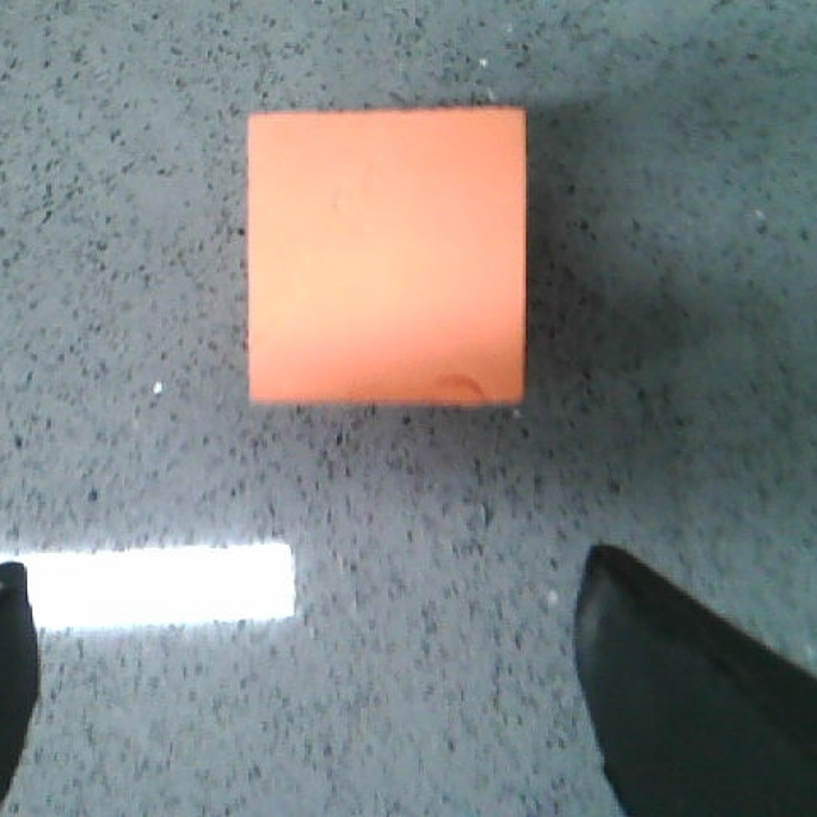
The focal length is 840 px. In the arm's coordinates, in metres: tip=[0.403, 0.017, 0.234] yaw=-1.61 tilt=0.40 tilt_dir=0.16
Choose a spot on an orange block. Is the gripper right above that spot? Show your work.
Orange block: pixel (387, 213)
Spot straight below the gripper: (358, 512)
Gap right in the image ~ 0.010 m
Gap up in the image ~ 0.071 m
Image right, in the arm's axes = (cos(yaw), sin(yaw)) = (cos(-1.61), sin(-1.61)) = (-0.039, -0.999)
Image up, in the arm's axes = (-sin(yaw), cos(yaw)) = (0.999, -0.039)
Move = gap right * image right + gap up * image up = 0.010 * (-0.039, -0.999) + 0.071 * (0.999, -0.039) = (0.071, -0.013) m
New position = tip + move = (0.403, 0.017) + (0.071, -0.013) = (0.474, 0.004) m
Distance to move = sqrt(0.071**2 + (-0.013)**2) = 0.072 m
Lined up (within 0.02 m)? 0.072 >= 0.02, so no
